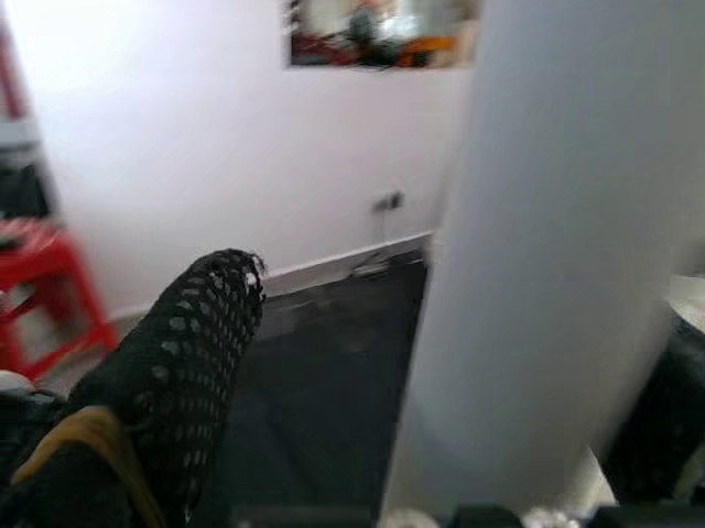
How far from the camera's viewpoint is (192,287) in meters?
0.079

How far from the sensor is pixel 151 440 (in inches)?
2.54

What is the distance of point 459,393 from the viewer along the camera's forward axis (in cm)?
7.1

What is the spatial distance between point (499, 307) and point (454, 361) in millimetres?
11

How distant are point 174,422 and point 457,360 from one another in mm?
44

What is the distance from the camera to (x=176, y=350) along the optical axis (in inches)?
2.62

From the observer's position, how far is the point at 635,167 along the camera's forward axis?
65mm

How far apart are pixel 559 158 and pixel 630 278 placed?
0.84 inches

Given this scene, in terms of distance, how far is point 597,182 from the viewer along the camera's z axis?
6.6 cm

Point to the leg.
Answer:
(551, 276)

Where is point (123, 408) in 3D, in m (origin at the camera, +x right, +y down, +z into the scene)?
(-0.033, 0.022, 0.064)

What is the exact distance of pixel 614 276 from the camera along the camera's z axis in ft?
0.222

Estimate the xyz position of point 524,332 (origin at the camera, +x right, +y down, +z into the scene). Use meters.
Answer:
(0.026, 0.011, 0.068)

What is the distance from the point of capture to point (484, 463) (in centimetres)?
7.2

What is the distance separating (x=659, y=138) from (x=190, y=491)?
0.284 feet

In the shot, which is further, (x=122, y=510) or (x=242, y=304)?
(x=242, y=304)
